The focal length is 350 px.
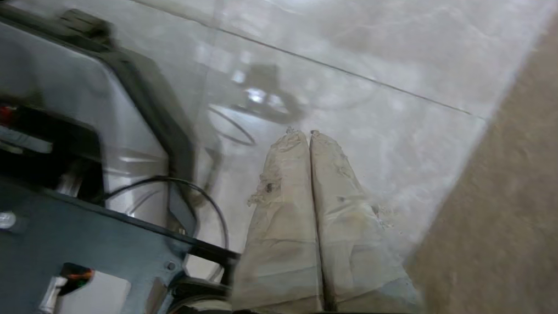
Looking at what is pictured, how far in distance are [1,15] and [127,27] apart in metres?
0.220

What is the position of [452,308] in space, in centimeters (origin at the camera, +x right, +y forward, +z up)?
(31.6, 63.7, -27.6)

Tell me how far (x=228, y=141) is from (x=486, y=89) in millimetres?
489

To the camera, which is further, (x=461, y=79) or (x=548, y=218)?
(x=461, y=79)

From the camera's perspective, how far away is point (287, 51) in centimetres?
62.4

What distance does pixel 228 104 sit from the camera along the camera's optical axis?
66.3cm

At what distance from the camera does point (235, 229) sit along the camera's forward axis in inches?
30.41

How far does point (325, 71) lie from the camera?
636mm

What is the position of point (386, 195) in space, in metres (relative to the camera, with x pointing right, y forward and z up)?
(0.224, 0.734, -0.080)

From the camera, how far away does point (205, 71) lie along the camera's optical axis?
2.099 feet

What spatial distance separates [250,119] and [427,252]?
1.549ft

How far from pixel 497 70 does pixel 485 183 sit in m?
0.204

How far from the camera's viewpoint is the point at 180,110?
67.3 cm

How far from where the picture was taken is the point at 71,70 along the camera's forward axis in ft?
1.377

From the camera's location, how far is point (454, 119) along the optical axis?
669 mm

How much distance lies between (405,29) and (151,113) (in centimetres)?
43.8

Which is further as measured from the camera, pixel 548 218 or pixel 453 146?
pixel 453 146

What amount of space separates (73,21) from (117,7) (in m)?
0.089

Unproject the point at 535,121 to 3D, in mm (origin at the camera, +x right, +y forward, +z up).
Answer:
(413, 568, 57)

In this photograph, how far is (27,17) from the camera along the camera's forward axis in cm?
44.4
